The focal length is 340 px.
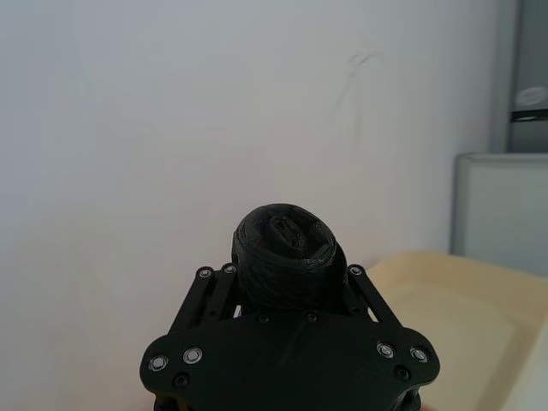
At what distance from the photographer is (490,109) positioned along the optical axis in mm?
936

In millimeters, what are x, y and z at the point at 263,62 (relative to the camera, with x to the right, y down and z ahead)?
(-14, -186, 427)

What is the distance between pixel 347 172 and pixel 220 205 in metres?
0.25

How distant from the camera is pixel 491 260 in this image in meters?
0.84

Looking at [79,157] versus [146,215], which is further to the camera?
[146,215]

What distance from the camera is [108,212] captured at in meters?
0.33

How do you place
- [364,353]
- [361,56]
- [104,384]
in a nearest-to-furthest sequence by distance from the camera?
[364,353], [104,384], [361,56]

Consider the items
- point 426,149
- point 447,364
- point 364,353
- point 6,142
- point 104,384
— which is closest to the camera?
point 364,353

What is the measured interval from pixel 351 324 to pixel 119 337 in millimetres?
328

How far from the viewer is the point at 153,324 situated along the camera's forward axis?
15.01 inches

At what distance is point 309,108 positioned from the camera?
49.3 cm

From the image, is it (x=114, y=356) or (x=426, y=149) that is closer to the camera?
(x=114, y=356)

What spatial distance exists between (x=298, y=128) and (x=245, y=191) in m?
0.13

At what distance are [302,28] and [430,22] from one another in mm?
374

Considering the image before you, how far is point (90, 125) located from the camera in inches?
12.16

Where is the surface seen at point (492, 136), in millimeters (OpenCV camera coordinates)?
(626, -209, 960)

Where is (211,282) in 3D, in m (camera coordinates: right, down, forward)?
(-0.027, 0.031, 0.144)

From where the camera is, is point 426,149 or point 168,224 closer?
point 168,224

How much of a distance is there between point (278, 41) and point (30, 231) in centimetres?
35.4

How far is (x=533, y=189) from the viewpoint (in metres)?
0.75

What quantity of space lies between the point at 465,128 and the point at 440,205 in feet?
0.70

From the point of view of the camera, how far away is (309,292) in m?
0.13

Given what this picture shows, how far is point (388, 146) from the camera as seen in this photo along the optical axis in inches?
25.26
